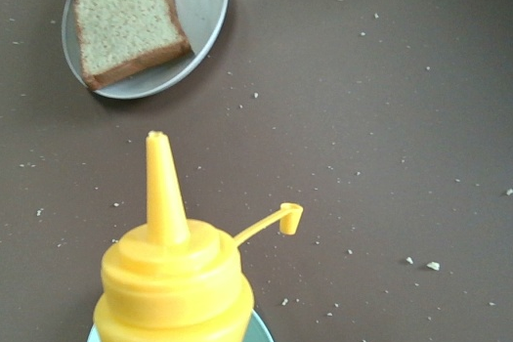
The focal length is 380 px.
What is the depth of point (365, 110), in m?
0.328
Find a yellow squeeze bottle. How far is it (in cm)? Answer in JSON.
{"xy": [172, 315], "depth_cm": 9.3}
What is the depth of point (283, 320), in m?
0.332
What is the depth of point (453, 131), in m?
0.302
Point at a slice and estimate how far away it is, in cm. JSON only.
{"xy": [131, 33], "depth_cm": 38.4}
